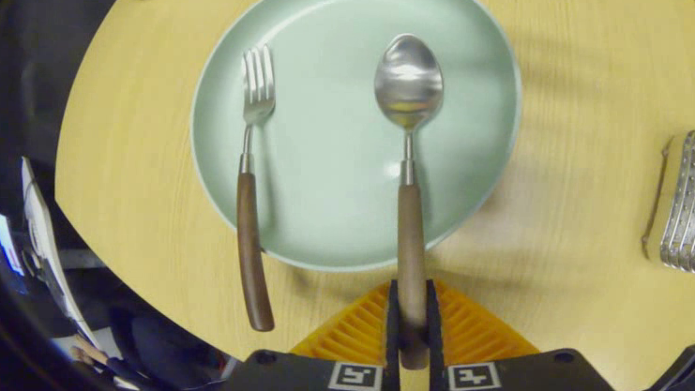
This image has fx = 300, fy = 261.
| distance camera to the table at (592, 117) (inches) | 5.1 |
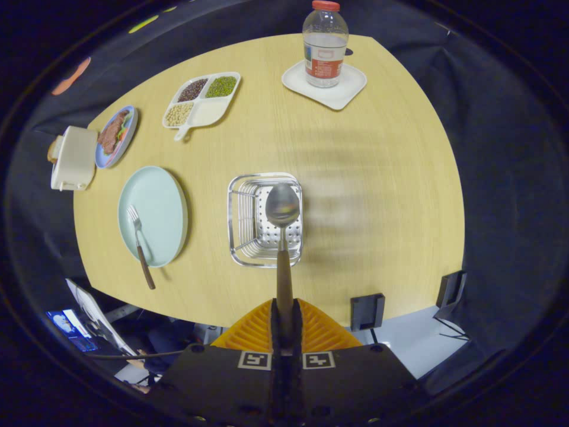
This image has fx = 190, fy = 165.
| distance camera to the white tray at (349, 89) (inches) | 9.9 |
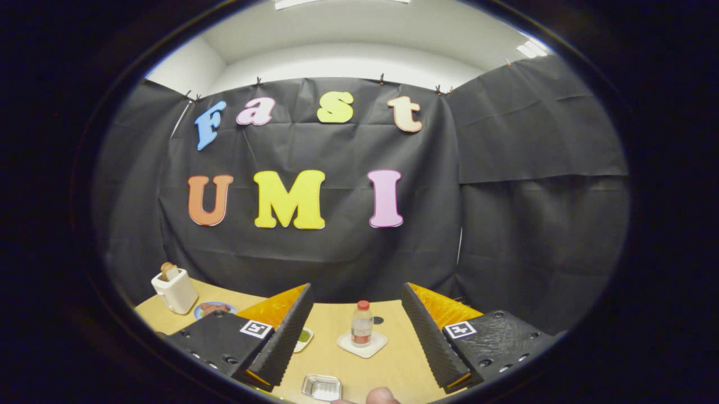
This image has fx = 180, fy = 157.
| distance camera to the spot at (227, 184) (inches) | 29.7 |
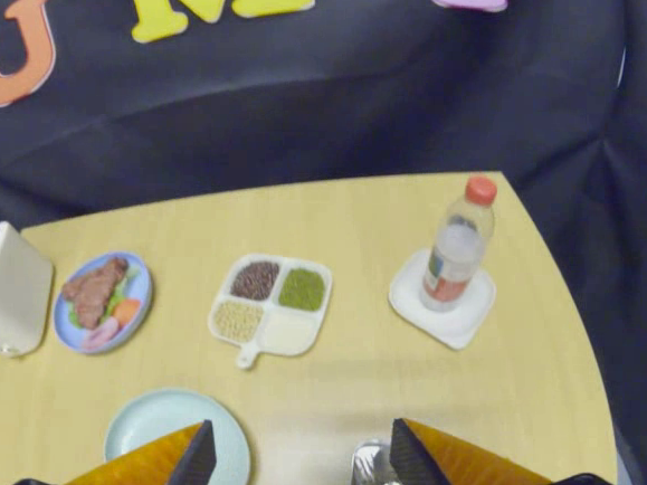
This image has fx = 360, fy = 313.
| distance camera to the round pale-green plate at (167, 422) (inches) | 14.4 |
